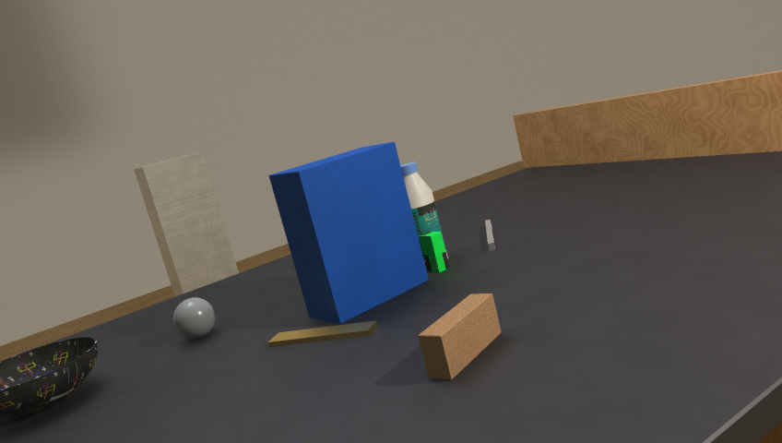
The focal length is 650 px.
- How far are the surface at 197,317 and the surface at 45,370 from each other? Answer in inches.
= 8.2
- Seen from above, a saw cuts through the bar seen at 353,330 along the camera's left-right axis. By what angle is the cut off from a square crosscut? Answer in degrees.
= 69
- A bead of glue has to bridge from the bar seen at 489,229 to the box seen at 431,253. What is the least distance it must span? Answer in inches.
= 3.1
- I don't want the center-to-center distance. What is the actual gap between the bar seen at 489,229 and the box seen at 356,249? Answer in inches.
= 4.9
